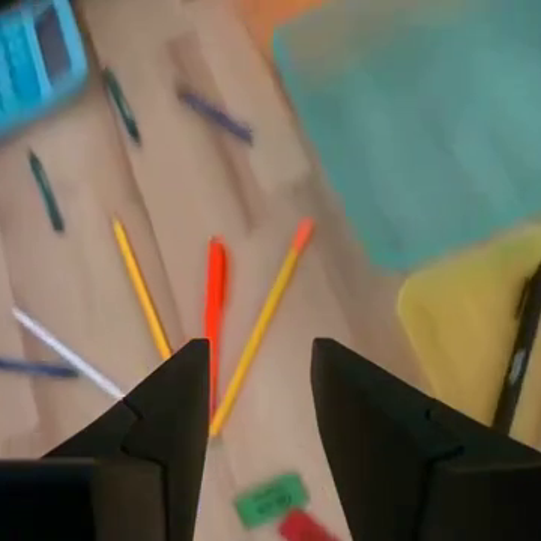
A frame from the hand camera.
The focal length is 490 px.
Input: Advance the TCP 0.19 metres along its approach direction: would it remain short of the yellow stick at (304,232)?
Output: Yes.
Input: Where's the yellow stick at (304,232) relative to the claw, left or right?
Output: Right.
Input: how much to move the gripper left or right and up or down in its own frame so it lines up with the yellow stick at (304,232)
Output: Right by 0.050 metres / down by 0.043 metres.
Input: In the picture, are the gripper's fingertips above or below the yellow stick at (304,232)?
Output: Below.
